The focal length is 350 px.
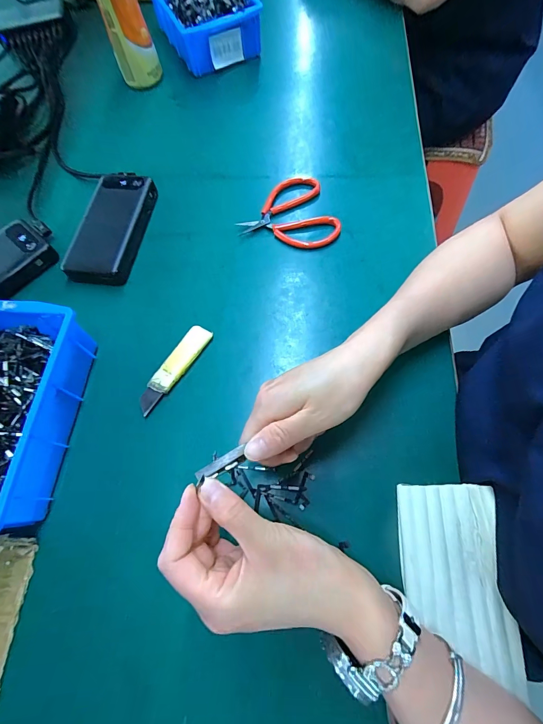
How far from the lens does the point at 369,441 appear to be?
0.324 meters

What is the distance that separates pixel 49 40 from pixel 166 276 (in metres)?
0.614

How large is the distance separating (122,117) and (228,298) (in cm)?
41.8

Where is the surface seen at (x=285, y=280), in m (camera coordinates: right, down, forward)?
(0.016, -0.095, 0.404)

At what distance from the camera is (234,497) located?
0.219 meters

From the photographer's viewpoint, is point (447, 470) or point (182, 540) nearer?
point (182, 540)

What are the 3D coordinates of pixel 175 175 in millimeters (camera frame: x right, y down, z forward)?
(-137, -267, 493)

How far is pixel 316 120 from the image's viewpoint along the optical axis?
0.520 meters

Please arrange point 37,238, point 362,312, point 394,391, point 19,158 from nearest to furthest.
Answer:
point 394,391 → point 362,312 → point 37,238 → point 19,158

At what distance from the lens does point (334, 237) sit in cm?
42.3

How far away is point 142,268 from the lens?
0.430 m

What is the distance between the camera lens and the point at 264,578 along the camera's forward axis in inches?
7.77

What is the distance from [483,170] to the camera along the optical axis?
0.885m

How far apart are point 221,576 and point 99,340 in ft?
0.976

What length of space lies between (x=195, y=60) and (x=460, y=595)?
2.581 feet

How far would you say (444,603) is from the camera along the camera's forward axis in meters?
0.265

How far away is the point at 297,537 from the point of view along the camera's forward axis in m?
0.211

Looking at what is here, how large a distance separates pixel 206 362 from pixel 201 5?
0.606 metres

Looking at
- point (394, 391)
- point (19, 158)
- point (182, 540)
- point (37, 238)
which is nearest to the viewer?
point (182, 540)

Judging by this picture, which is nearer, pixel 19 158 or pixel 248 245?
pixel 248 245

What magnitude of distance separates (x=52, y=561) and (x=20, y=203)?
51.1 centimetres

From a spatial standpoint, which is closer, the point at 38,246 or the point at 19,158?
the point at 38,246

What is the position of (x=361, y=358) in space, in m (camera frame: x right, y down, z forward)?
(0.066, -0.003, 0.255)
